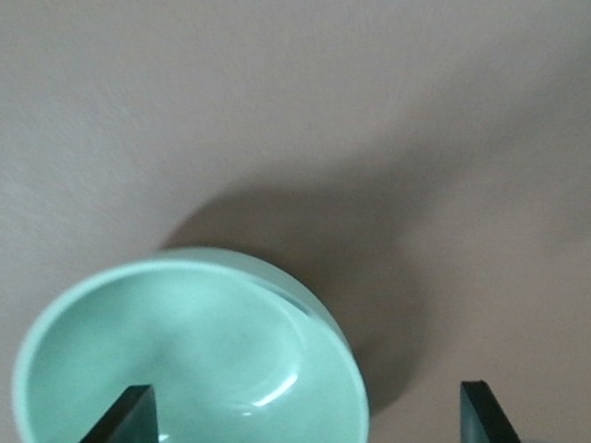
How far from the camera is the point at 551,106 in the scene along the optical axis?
20.3cm

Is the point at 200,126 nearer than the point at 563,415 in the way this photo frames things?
Yes

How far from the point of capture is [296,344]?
236 mm

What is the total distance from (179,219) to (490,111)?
14.2 cm

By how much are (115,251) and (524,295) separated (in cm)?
18.9

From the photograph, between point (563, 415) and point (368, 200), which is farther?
point (563, 415)

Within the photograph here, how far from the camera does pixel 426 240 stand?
227 mm

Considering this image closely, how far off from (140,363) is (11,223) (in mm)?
86

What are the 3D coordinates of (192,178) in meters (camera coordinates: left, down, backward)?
(0.044, -0.019, -0.228)

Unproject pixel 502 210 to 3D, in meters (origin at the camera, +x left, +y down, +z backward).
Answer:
(-0.091, -0.005, -0.219)

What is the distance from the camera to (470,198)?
0.219 m

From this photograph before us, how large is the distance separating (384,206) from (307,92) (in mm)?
59

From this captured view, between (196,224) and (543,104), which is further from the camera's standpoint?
(196,224)

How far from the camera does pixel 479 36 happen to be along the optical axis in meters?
0.198

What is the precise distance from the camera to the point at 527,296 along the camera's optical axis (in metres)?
0.231

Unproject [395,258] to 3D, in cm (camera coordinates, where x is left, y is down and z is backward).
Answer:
(-4.5, 1.6, -23.1)

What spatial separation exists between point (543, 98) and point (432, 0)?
0.199ft

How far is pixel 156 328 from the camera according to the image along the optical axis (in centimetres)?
23.6

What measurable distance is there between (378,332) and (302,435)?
0.056 metres

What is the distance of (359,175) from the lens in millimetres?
220

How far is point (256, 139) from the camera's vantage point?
0.220 m
